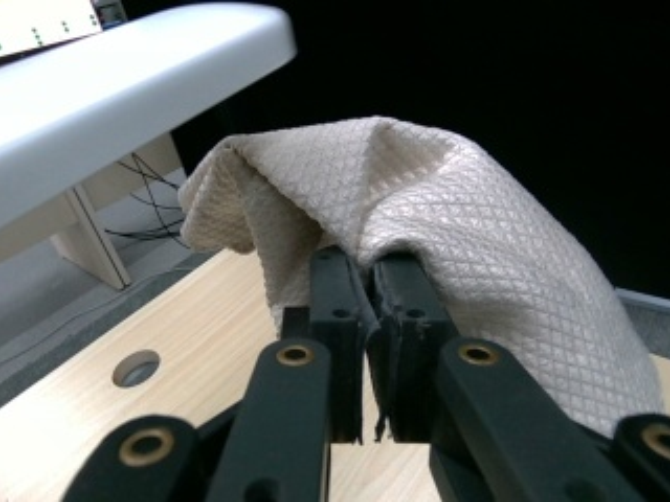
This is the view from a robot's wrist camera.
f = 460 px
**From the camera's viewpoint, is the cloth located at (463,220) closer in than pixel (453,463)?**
Nope

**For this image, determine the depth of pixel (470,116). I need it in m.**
1.047 m

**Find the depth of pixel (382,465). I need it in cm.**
33.4 cm

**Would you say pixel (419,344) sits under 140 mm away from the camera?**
Yep

